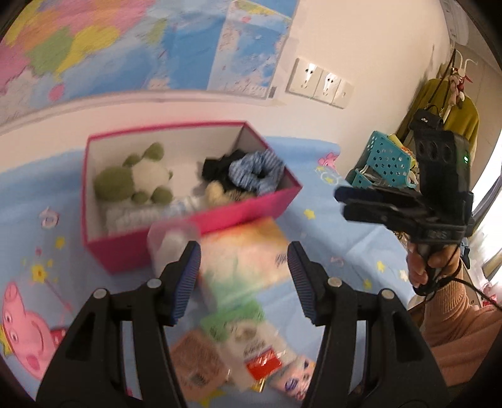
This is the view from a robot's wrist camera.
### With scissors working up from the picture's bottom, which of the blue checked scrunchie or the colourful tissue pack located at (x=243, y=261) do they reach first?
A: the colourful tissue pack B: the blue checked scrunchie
A

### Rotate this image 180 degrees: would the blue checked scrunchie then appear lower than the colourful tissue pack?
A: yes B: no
A

